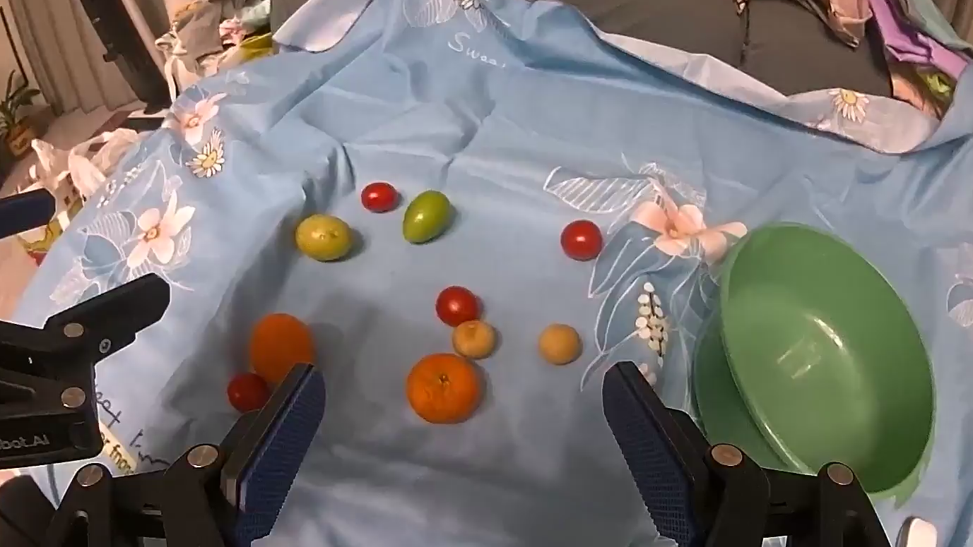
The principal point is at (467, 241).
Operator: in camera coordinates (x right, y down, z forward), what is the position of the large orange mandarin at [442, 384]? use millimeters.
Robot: -13, 74, 233
